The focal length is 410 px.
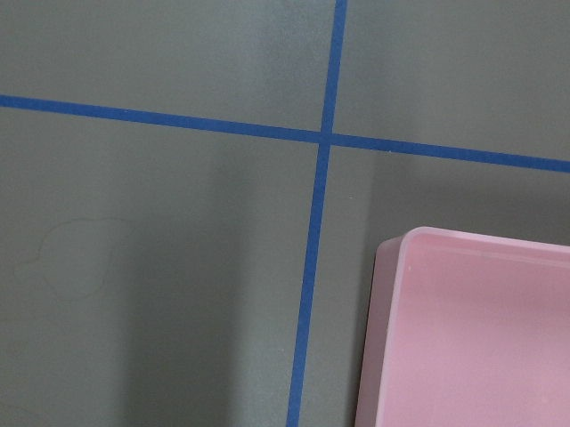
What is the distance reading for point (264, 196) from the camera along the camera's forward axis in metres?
0.353

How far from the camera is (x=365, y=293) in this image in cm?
35.0

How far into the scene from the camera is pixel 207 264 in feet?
1.149

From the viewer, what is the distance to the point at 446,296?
13.66 inches

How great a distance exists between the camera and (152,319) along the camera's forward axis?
34.8 cm

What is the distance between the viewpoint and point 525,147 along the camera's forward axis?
14.00 inches

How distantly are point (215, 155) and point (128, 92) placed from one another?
0.093 m

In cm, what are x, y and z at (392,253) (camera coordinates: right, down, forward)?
(7.1, 2.8, 27.6)

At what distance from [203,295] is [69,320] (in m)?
0.115

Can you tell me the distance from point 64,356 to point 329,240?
0.244 meters

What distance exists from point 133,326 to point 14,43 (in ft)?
0.877

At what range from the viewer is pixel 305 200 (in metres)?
0.353

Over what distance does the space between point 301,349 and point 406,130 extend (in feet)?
0.682

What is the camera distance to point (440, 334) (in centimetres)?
34.6

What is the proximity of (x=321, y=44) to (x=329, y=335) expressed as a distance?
0.251 metres

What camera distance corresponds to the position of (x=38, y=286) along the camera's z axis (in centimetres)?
34.9

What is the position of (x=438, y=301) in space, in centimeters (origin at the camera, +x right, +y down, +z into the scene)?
(12.8, 7.5, 34.7)

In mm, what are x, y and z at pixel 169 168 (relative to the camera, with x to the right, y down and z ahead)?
(-100, -38, 354)
